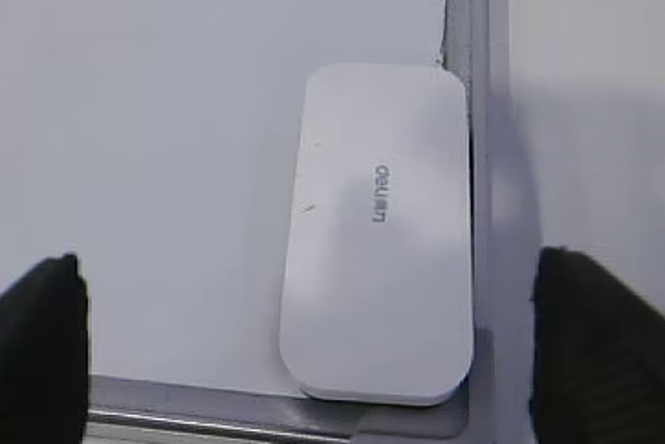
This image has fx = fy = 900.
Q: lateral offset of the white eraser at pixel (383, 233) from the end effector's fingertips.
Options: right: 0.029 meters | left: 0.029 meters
right: 0.029 meters
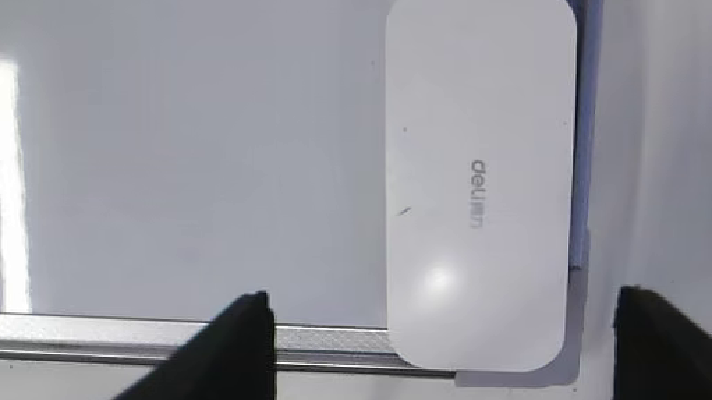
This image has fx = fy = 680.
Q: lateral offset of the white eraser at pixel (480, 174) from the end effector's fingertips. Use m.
right: 0.015 meters
